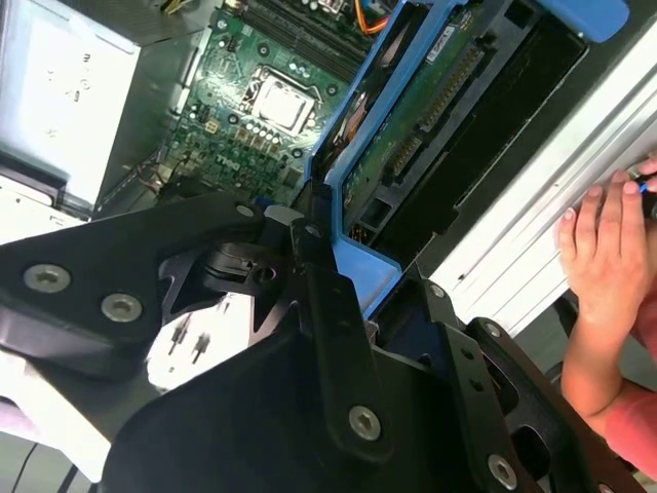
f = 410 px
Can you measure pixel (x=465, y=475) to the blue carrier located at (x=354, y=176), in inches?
About 4.1 in, straight-line.
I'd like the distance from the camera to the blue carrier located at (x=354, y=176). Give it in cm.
It's roughly 15.0 cm from the lens.
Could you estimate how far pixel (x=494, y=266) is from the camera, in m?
Roughly 0.538 m.
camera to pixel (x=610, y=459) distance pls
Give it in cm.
It's about 8.8 cm away.
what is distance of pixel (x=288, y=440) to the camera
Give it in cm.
I'd say 6.6 cm.
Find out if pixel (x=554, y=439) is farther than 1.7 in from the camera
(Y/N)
Y
